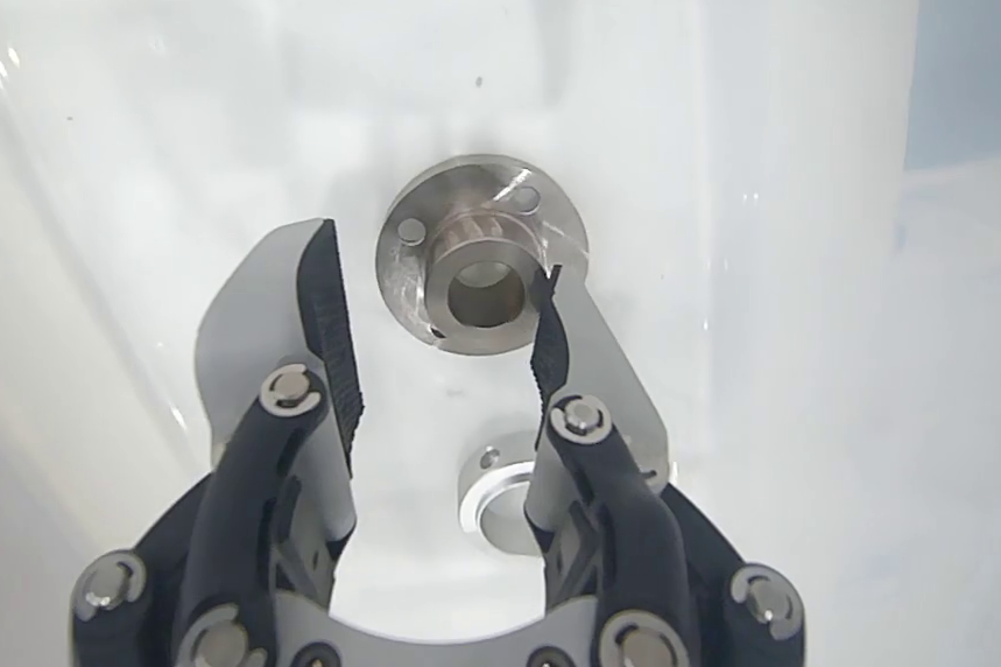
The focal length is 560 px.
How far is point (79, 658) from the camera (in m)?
0.065
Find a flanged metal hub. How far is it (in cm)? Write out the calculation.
Location: (470, 234)
Edge pixels: (412, 332), (542, 172)
Apparent size = √((542 − 412)² + (332 − 172)²) = 206 px
Real size ≈ 5.3 cm
Distance = focal length × real size / apparent size = 560 × 5.3 / 206 = 14.4 cm
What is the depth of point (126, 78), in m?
0.136
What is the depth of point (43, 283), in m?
0.162
